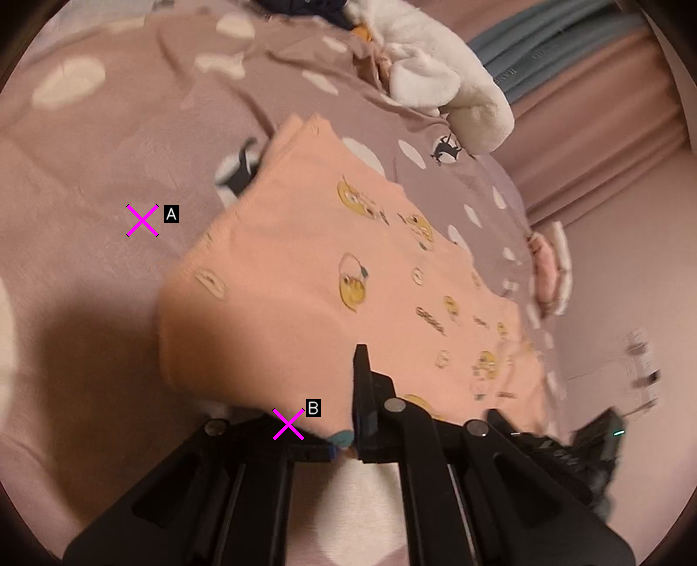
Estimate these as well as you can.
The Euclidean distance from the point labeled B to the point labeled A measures 3.9 in.
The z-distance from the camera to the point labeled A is 3.4 in.
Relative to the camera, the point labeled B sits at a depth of 2.8 in.
